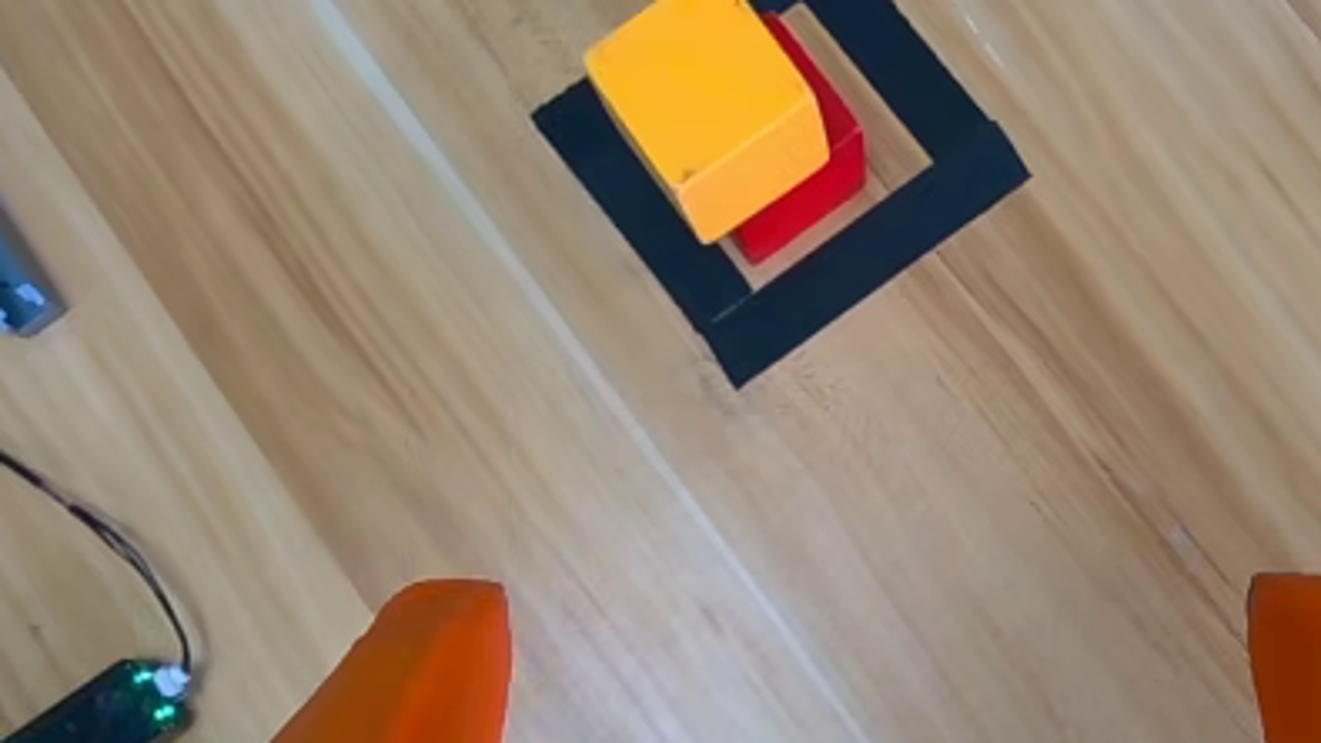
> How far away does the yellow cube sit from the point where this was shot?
It's about 11.5 inches away.
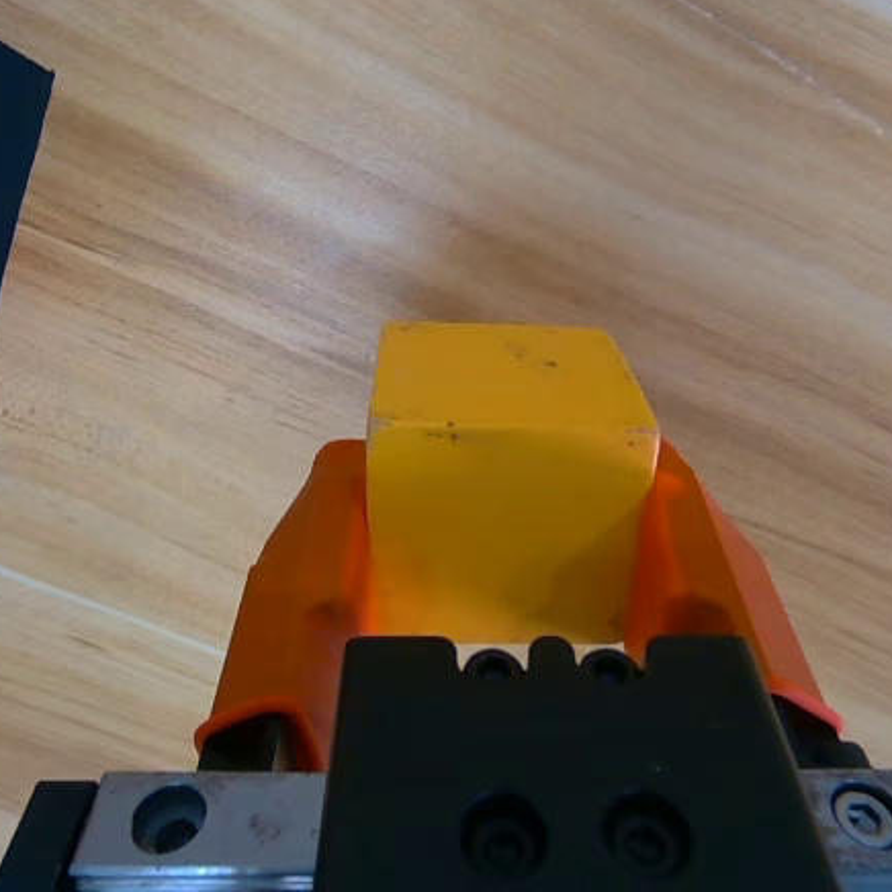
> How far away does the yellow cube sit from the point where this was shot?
It's about 4.5 inches away.
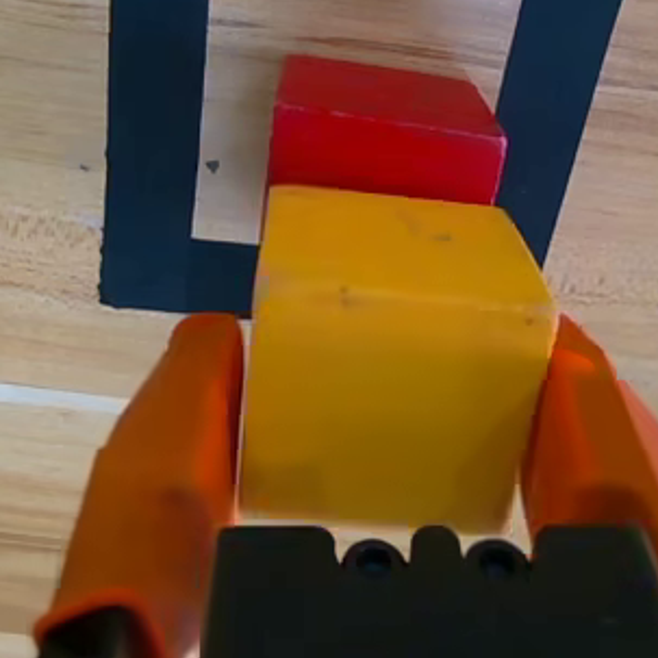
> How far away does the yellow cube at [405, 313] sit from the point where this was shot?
It's about 4.5 inches away.
